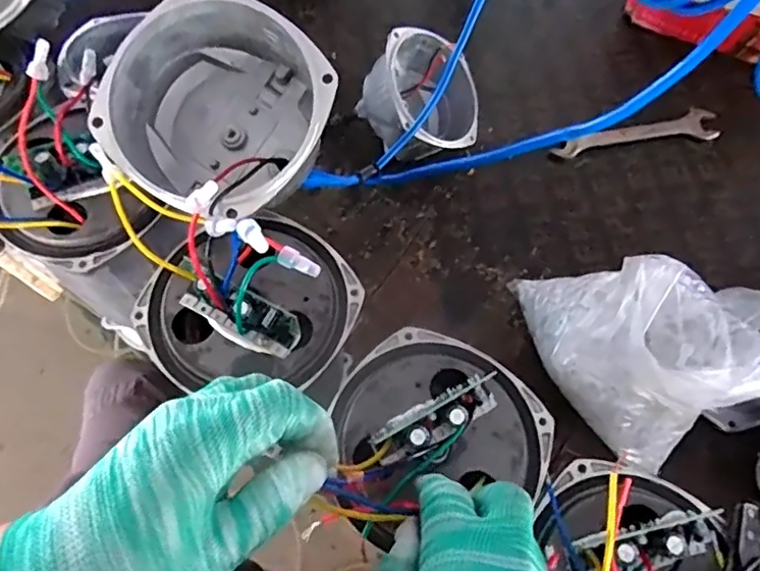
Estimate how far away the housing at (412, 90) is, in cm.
66.0
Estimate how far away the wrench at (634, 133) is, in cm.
72.0
